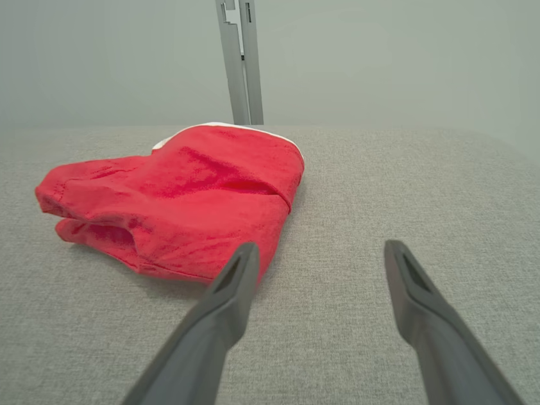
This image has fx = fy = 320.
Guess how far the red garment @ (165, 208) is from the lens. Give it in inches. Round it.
8in
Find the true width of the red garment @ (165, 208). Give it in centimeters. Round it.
17cm
